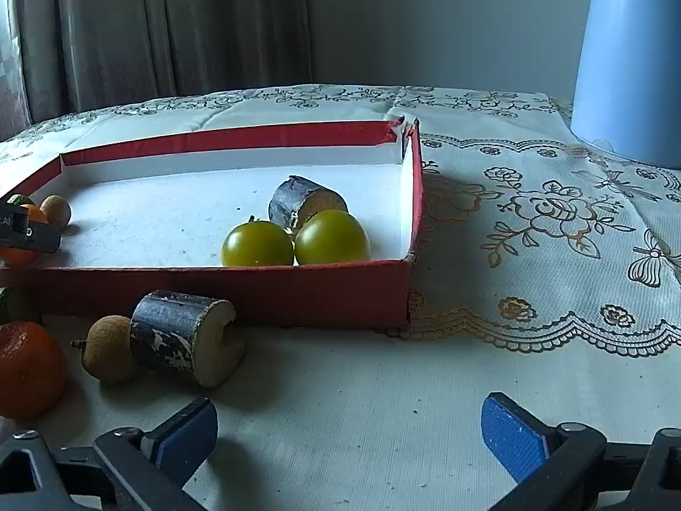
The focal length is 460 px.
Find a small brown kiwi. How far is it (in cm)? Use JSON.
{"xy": [106, 352], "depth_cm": 16.4}
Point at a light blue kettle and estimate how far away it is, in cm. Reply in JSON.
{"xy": [643, 104], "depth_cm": 34.4}
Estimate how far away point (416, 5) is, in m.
1.008
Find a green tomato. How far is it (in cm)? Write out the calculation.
Location: (331, 236)
Endpoints: (295, 238), (366, 234)
Size in the image = sqrt((366 - 295)^2 + (238 - 234)^2) = 71 px
True size: about 3.2 cm
Depth = focal length * true size / size in the image = 460 * 3.2 / 71 = 20.7 cm
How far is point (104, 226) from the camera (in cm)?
28.7
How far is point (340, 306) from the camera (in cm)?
18.9
